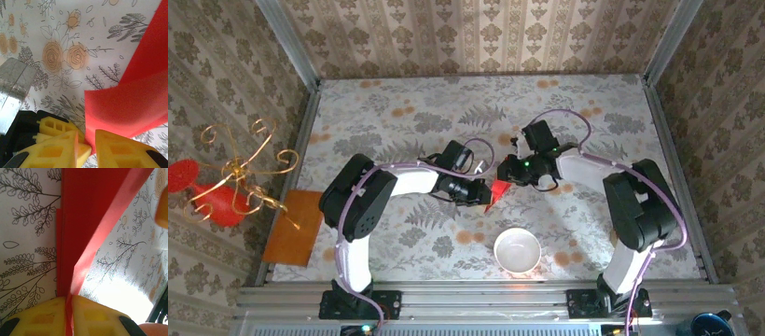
Q: Homework: given the wrist camera view, must the robot's hand move up or down to point directly at the folded paper at (86, 209)?
A: Up
Q: How far must I translate sideways so my jaws align with the folded paper at (86, 209)? I need it in m. No need to be exact.
A: Right: 0.01 metres
